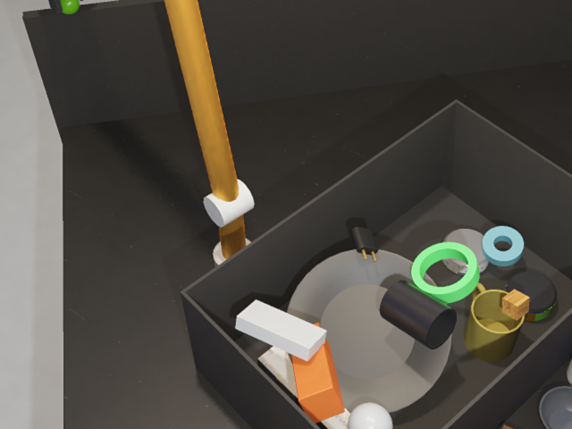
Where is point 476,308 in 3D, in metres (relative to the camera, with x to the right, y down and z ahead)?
(0.314, 0.155, 1.399)

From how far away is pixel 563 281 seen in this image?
4.877 feet

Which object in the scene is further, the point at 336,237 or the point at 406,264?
the point at 336,237

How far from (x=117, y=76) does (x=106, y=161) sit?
0.170 metres

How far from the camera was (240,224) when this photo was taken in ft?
4.686

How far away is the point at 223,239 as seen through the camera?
145.1 cm

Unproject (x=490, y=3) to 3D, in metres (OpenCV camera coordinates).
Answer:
(0.411, -0.426, 1.711)

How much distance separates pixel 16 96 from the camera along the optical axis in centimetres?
280.4

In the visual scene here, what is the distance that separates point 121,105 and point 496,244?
0.800 m

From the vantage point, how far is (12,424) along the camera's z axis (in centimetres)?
205.1

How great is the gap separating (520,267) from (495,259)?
81 millimetres

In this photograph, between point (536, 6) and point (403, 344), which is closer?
point (403, 344)

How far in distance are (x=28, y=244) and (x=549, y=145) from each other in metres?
1.458

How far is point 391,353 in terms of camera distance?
1.336 m

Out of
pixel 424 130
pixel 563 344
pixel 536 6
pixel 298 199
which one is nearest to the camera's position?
pixel 563 344

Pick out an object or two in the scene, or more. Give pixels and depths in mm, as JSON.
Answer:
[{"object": "cube", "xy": [516, 305], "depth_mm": 1316}]

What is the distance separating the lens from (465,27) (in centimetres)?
174.8

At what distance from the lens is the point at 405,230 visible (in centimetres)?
156.9
